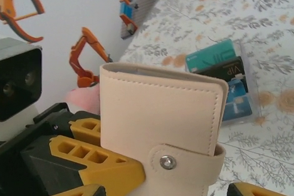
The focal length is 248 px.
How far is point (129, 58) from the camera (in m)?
0.685
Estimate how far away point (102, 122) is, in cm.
15.8
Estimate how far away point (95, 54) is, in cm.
75.1
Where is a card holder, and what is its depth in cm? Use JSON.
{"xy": [161, 125], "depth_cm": 14.3}
